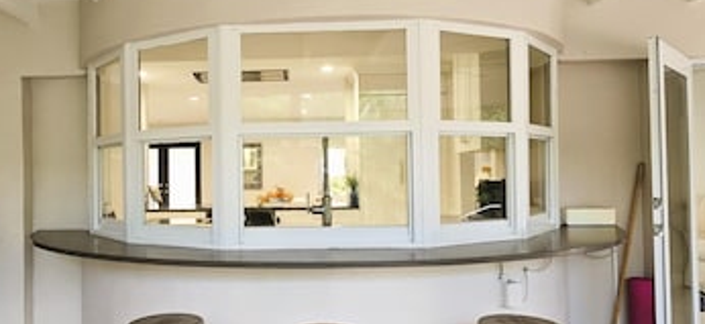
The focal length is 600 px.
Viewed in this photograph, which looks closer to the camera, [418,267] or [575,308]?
[418,267]

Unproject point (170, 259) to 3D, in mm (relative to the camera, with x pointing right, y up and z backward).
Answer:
(-806, -431, -2535)

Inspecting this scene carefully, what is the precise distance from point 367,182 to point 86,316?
1715 mm

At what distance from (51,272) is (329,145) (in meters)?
2.06

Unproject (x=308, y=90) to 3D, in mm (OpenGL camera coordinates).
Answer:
(-228, 352, -2960)

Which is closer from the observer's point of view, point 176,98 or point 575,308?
point 176,98

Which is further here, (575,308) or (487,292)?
(575,308)

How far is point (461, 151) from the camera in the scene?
3132 millimetres

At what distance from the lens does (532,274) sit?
306 centimetres

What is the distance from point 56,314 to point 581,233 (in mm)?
3196

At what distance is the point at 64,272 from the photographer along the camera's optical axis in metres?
3.59

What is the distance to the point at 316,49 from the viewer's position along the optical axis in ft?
9.85

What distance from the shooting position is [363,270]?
2671 millimetres

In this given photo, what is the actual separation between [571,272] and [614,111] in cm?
103

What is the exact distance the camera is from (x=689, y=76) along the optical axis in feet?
12.4

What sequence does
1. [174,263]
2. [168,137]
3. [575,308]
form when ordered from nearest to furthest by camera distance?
[174,263] → [168,137] → [575,308]

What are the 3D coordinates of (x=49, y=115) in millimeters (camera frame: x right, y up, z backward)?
(-1963, 306, -3633)

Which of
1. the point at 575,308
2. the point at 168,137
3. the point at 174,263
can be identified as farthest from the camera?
the point at 575,308

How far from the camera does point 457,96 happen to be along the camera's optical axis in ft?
10.3

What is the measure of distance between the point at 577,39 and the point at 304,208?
1999 mm

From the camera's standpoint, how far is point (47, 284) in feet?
11.8

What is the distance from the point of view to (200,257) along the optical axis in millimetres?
2575

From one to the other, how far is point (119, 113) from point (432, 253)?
1.85 m
